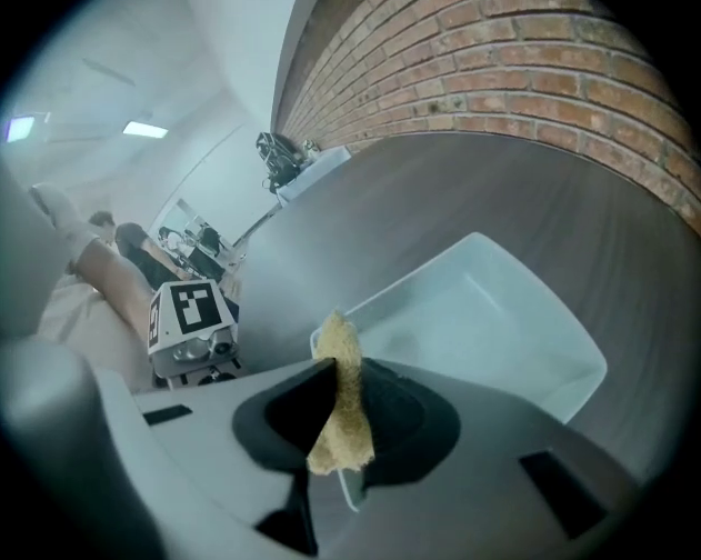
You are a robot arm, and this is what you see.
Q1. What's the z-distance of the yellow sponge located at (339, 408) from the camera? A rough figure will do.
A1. 0.10 metres

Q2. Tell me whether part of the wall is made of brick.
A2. Yes, it is.

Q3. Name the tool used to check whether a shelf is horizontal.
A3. A spirit level.

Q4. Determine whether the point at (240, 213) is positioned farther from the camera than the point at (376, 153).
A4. Yes

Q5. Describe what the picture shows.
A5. A wide-angle view of a gripper at work over a tabletop in a room where someone is in the background.

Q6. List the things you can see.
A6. A gripper, a yellowish spongy piece, a white container, a table, a brick wall, a person and ceiling lights.

